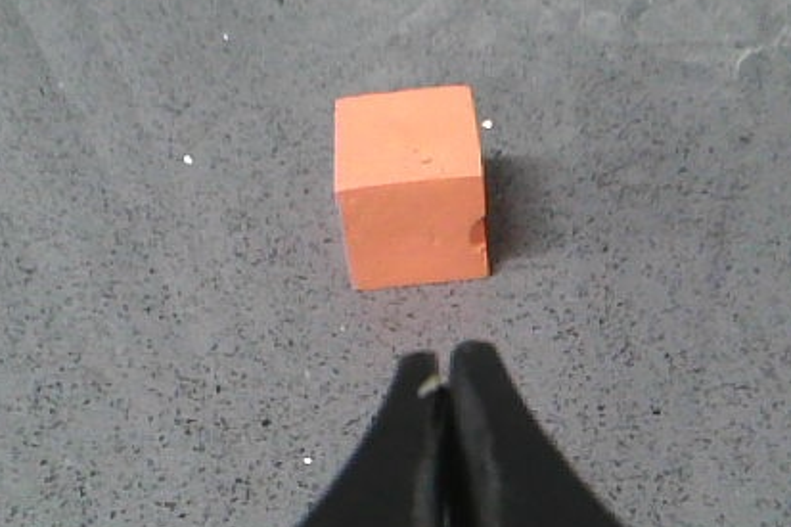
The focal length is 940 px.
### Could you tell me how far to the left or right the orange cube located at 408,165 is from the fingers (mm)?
19 to the left

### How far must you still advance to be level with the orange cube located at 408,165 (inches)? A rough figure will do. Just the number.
10

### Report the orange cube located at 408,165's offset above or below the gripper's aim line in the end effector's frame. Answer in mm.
62 down

